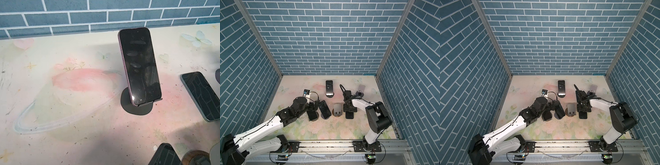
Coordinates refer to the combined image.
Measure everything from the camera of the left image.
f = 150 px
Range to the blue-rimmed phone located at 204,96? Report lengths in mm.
Maybe 414 millimetres.
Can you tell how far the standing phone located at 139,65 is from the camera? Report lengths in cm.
31.4 centimetres from the camera.
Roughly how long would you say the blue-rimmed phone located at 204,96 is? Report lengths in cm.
Best guess, 14.6 centimetres.
